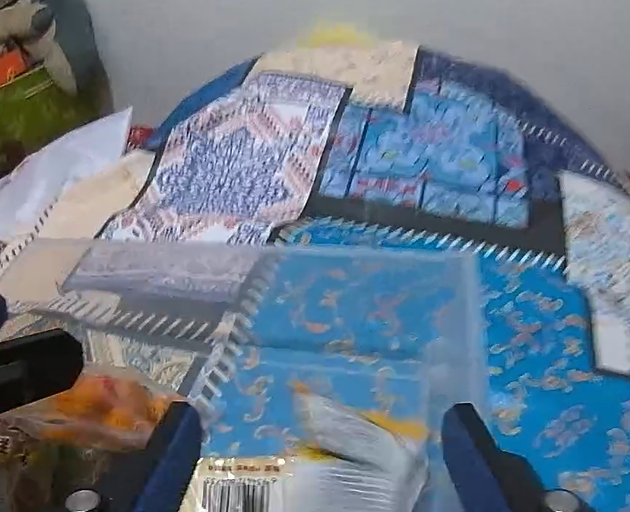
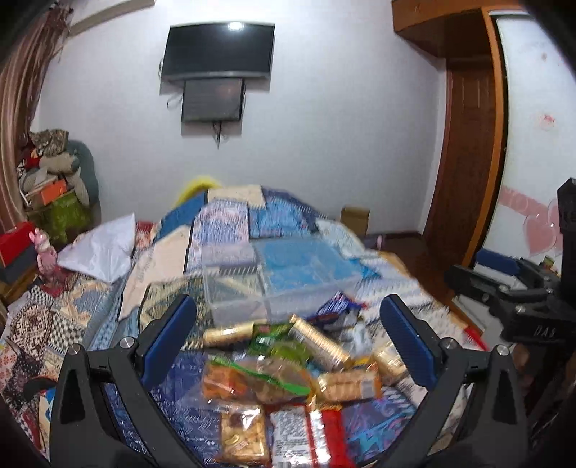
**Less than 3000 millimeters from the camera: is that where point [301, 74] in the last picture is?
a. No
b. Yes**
b

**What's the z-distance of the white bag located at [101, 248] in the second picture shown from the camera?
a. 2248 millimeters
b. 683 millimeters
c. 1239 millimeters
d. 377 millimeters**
b

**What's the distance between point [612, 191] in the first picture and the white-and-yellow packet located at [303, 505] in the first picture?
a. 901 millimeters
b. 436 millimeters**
b

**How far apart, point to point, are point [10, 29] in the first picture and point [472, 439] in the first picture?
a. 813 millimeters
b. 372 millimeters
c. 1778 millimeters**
c

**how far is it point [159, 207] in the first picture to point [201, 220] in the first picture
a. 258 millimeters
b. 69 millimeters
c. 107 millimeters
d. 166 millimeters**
b

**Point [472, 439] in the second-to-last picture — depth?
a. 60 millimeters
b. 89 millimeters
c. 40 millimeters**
b

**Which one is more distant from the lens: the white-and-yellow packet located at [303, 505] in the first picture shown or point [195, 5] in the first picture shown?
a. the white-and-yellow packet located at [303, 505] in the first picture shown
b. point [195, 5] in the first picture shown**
b

